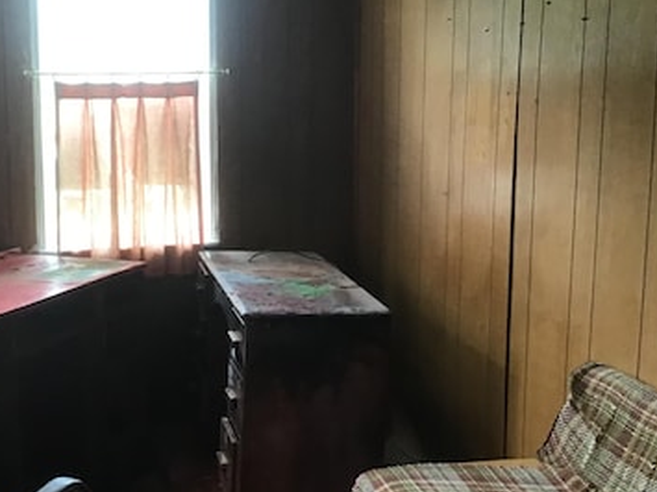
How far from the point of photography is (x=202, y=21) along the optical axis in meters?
3.76

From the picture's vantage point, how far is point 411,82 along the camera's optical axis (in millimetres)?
3520

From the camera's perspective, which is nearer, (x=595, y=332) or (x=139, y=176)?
(x=595, y=332)

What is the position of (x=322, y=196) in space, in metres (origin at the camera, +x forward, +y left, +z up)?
(4.04, 0.03, 0.21)

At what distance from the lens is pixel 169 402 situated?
13.1 ft

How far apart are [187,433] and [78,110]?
1.42 metres

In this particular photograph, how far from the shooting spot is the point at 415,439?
3653 mm

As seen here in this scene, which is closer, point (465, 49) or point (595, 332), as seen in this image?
point (595, 332)

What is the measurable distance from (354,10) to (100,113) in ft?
3.82

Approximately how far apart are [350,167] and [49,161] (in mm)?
1284

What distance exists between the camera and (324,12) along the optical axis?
3913 millimetres

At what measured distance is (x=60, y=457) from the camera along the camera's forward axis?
3.25 metres

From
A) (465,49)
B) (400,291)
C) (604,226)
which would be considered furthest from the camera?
(400,291)

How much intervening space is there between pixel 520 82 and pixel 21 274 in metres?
1.82

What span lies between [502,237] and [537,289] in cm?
23

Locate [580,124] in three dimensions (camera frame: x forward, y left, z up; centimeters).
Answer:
(265, -69, 34)

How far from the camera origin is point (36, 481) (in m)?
3.09

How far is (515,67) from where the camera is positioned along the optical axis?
2909 millimetres

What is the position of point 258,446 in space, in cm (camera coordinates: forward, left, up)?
(286, 22, -61)

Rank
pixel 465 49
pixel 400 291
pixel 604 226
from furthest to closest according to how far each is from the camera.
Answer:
1. pixel 400 291
2. pixel 465 49
3. pixel 604 226

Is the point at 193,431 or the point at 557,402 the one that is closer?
the point at 557,402

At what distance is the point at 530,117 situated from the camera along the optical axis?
2.86 meters

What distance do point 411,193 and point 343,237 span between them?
2.00ft
